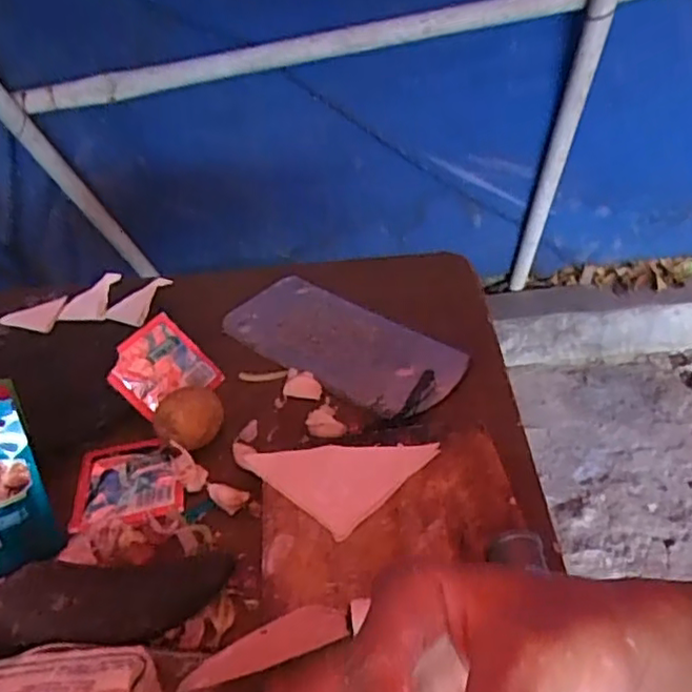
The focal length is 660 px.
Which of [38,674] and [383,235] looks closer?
[38,674]

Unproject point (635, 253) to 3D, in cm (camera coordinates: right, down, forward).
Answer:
(75.2, -23.9, 172.5)

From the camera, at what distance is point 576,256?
66.50 inches

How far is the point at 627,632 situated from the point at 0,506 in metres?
0.368

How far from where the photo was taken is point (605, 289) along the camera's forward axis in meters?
1.769

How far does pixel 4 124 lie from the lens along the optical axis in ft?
3.750

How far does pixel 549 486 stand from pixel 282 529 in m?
1.137

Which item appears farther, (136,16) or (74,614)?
(136,16)

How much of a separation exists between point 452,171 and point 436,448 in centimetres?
108.1

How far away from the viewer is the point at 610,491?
4.628ft

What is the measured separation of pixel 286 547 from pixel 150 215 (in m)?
1.205

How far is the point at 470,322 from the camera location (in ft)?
2.027

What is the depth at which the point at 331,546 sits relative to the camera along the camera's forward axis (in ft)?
1.370

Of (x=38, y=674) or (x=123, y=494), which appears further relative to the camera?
(x=123, y=494)

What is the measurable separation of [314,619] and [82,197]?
3.873ft

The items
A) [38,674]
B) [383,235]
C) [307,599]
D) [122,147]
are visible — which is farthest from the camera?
[383,235]

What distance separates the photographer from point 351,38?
1.170 meters

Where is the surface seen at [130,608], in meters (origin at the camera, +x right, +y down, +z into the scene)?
(-0.123, 0.150, 0.380)

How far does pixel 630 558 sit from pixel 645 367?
642mm

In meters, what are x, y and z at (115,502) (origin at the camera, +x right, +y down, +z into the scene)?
(-0.167, 0.113, 0.480)

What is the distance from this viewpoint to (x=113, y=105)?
1218 mm

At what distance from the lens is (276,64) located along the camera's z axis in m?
1.232

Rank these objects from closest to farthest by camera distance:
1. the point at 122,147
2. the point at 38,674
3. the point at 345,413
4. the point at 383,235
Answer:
1. the point at 38,674
2. the point at 345,413
3. the point at 122,147
4. the point at 383,235
